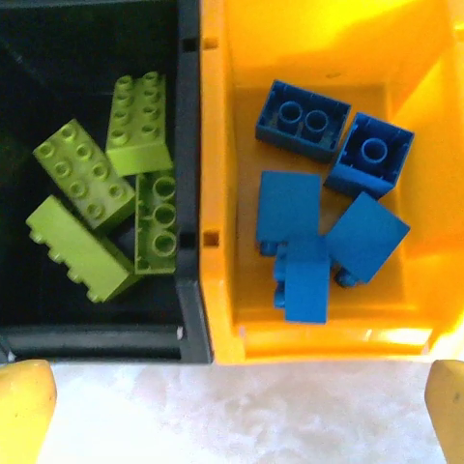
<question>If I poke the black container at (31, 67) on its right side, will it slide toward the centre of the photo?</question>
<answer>No.</answer>
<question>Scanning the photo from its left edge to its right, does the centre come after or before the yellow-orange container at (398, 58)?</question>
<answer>Before.</answer>
